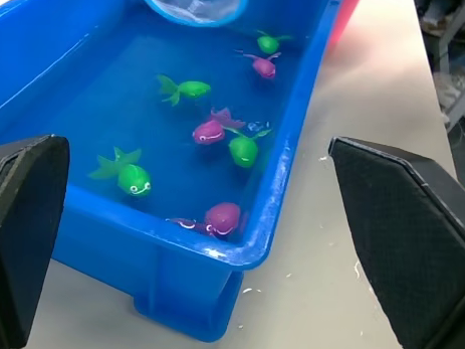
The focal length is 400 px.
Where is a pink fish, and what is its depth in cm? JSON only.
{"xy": [211, 132], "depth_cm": 25.7}
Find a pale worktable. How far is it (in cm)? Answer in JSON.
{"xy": [315, 326], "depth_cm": 20.4}
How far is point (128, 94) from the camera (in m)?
0.296
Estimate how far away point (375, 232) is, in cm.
8.0
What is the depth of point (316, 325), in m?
0.204
